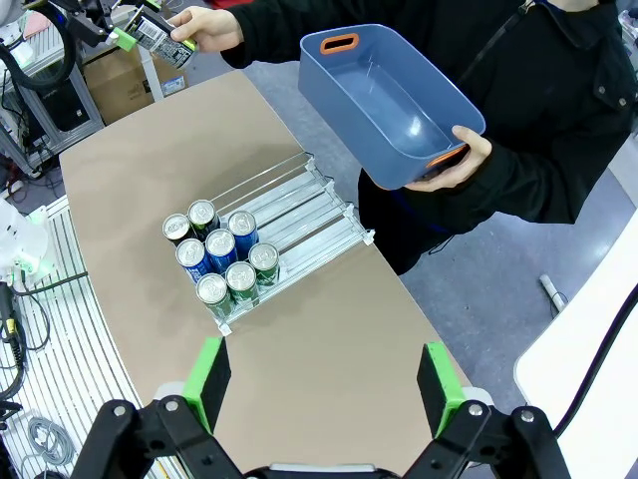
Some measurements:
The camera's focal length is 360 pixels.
So how far away from us is the point at <315, 257> in this picture? Somewhere near 75.9 cm.
So how far away from us is the point at <374, 27> in this picture? Somewhere near 55.7 cm.
So how far away from us is the point at <137, 278> in this picture? Somewhere near 70.5 cm.
So how far away from us is the point at <265, 95> in this picture? Somewhere near 207.6 cm.
